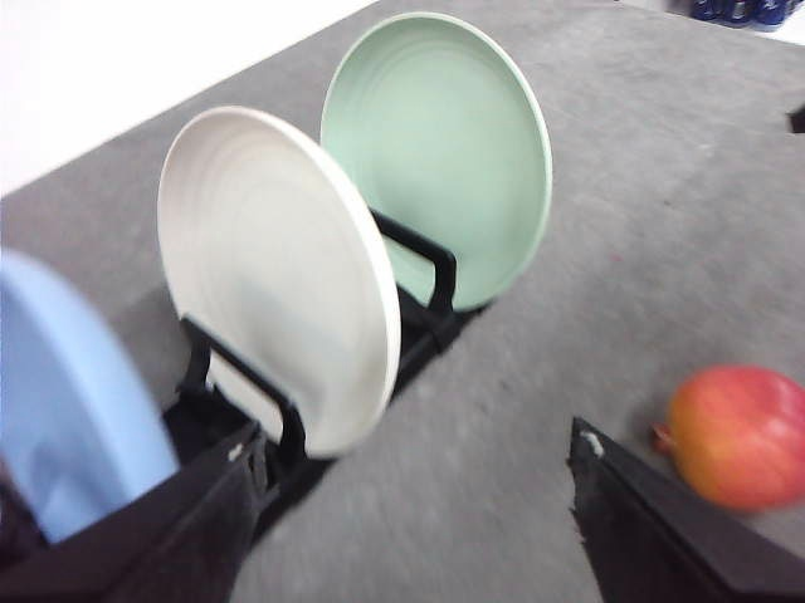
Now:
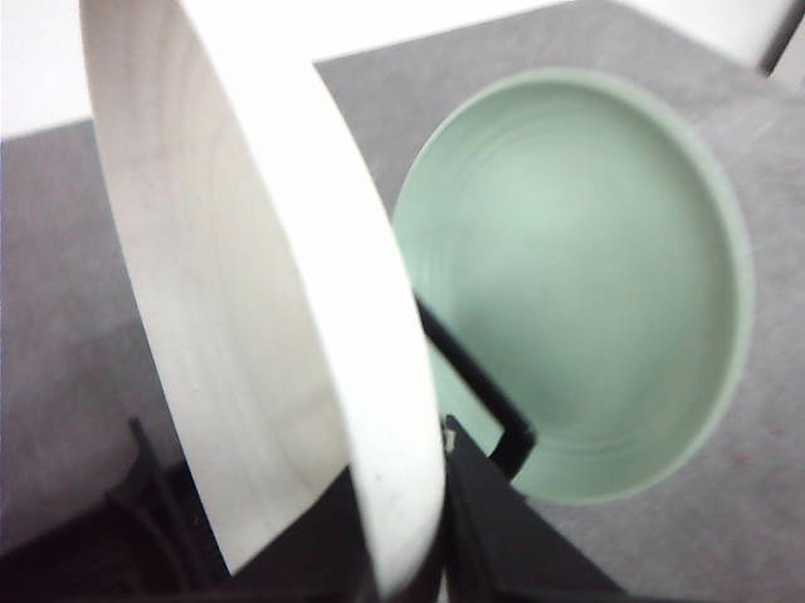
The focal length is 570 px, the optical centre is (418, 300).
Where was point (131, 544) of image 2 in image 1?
[209, 413]
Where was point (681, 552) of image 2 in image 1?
[584, 321]
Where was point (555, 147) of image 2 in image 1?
[414, 67]
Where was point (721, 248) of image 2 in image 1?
[526, 93]
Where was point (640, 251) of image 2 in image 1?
[486, 117]
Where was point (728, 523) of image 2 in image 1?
[614, 296]
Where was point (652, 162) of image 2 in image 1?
[473, 55]
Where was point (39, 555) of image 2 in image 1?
hidden
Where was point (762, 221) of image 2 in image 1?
[607, 101]
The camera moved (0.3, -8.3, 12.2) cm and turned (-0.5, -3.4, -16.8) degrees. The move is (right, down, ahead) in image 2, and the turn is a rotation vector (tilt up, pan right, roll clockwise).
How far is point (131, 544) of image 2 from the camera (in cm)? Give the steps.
Match in image 1: (209, 413)
Lens distortion: small
With the camera's turn undone = (209, 413) rotated by (0.5, 3.4, 16.8) degrees = (224, 347)
Parallax in y = 347 - 544 = -197 px
Pixels from centre = 347 - 300 = 47 px
Depth = (focal length * move down - pixels from centre * move ahead) / parallax = (570 * (-8.3) - 47 * 12.2) / (-197) = (-4731 - 573.4) / (-197) = -5304.4 / (-197) = 26.9 cm
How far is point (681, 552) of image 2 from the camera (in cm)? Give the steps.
Match in image 1: (584, 321)
Lens distortion: small
With the camera's turn undone = (584, 321) rotated by (0.5, 3.4, 16.8) degrees = (608, 369)
Parallax in y = 369 - 552 = -183 px
Pixels from centre = 369 - 300 = 69 px
Depth = (focal length * move down - pixels from centre * move ahead) / parallax = (570 * (-8.3) - 69 * 12.2) / (-183) = (-4731 - 841.8) / (-183) = -5572.8 / (-183) = 30.5 cm
